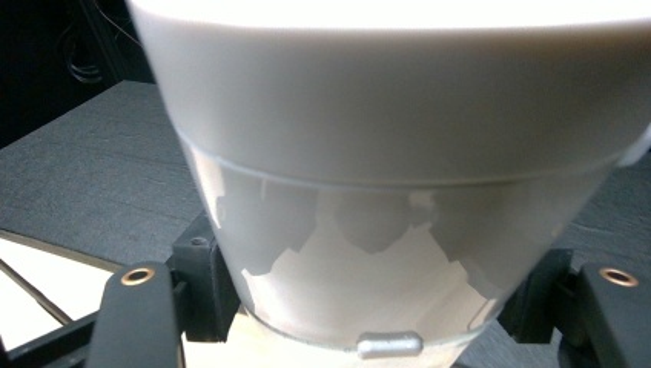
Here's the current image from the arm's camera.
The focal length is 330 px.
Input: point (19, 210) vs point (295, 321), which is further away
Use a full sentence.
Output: Given point (19, 210) and point (295, 321), the farther one from the lens is point (19, 210).
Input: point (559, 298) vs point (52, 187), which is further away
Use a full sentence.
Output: Given point (559, 298) and point (52, 187), the farther one from the lens is point (52, 187).
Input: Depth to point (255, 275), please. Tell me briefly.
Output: The depth of point (255, 275) is 2.4 in.
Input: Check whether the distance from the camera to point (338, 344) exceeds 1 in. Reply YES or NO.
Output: YES
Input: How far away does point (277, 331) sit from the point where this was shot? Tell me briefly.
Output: The depth at point (277, 331) is 2.9 in.
